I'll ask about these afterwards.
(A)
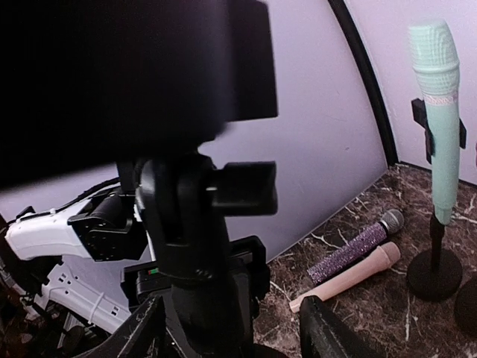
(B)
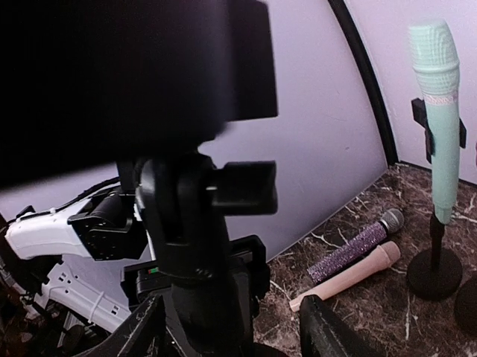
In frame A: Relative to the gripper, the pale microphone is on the right.
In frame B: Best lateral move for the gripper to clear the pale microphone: left.
